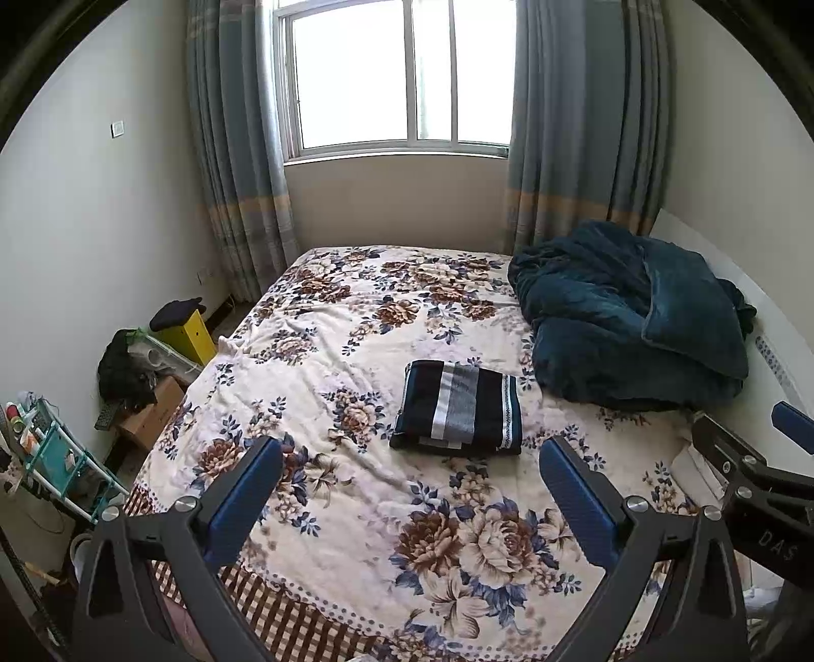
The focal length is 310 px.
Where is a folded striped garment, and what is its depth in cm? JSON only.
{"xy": [459, 406], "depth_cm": 96.2}
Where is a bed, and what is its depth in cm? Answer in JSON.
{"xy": [326, 601], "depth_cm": 51.1}
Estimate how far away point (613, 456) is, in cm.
82.5
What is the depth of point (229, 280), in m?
2.457
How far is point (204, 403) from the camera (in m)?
1.035
